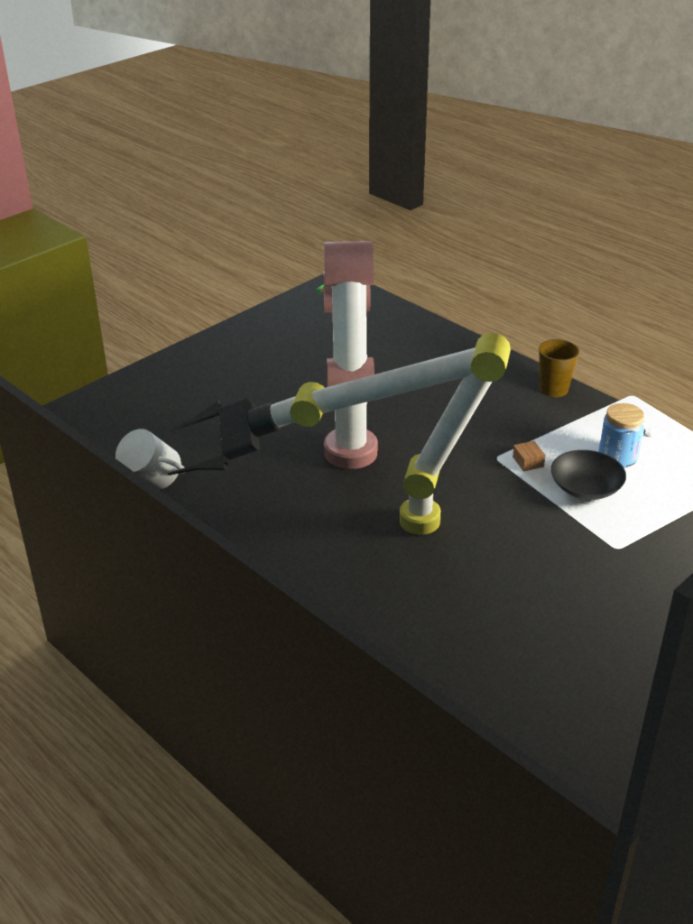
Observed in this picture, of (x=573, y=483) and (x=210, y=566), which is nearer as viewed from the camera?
(x=210, y=566)

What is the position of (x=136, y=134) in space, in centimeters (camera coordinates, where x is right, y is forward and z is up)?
(-101.1, 546.2, 157.7)

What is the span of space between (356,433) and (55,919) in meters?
1.119

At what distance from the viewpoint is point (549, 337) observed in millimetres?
3945

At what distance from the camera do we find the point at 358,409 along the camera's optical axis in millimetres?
2214

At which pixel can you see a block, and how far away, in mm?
(529, 456), 2256 mm

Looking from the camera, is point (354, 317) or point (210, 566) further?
point (354, 317)

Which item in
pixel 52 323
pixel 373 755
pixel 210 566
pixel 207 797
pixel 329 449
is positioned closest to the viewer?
pixel 373 755

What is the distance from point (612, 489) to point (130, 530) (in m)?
0.929

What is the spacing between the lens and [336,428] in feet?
7.421

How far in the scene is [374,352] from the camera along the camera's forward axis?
2628 millimetres

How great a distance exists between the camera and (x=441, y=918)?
191.4 cm

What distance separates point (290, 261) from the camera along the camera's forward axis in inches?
173.60

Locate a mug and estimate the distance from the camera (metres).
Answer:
(149,457), 2.139 metres

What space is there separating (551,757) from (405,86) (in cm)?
337.4

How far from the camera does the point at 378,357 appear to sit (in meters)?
2.610

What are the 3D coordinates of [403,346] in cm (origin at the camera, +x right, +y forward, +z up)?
(13.4, 264.7, 26.9)

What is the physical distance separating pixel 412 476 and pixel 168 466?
485 mm

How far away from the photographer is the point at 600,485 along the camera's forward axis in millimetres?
2223
